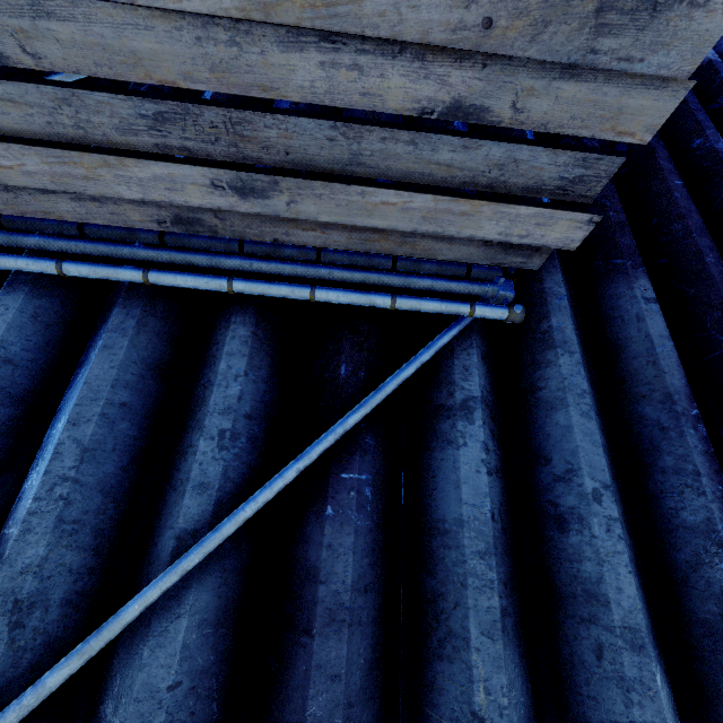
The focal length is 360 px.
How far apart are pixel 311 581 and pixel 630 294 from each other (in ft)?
6.72

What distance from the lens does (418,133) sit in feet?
3.61

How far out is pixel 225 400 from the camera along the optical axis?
56.7 inches

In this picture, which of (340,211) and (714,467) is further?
(714,467)

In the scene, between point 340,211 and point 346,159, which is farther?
point 340,211

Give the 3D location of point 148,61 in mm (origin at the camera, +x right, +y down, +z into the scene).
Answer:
(-577, -813, 980)

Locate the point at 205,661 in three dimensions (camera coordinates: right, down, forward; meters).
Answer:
(-0.49, 0.94, 1.13)

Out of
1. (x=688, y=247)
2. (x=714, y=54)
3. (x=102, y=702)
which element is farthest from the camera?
(x=714, y=54)

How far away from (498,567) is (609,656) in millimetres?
423

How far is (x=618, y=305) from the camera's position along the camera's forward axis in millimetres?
1922

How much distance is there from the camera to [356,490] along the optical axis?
4.37 ft

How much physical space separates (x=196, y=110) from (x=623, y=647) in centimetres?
216

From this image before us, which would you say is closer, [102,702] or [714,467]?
[102,702]

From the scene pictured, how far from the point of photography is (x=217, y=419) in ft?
4.61

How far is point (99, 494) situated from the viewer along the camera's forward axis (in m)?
1.31

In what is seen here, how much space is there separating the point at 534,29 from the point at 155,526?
6.16 feet

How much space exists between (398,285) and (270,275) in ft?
2.05

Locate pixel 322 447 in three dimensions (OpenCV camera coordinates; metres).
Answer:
(-0.14, 0.32, 1.32)

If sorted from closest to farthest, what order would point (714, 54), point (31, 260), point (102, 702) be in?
point (102, 702), point (31, 260), point (714, 54)

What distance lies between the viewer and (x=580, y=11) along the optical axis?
0.84 meters

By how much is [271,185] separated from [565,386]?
1459 millimetres

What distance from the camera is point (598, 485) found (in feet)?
4.66

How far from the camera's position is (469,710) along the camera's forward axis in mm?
1093
